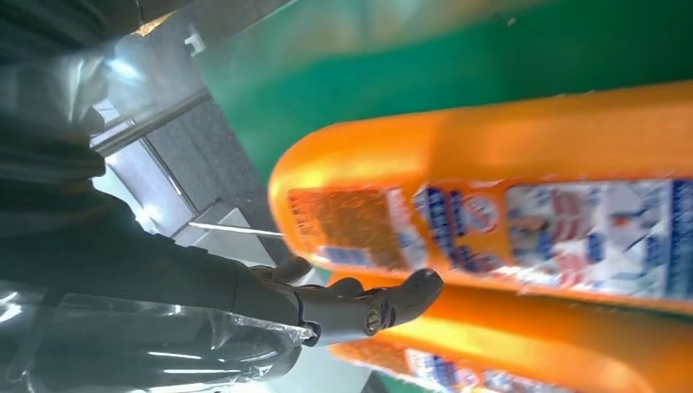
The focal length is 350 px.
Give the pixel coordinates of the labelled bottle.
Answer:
(507, 187)

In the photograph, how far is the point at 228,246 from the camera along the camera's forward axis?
7.143ft
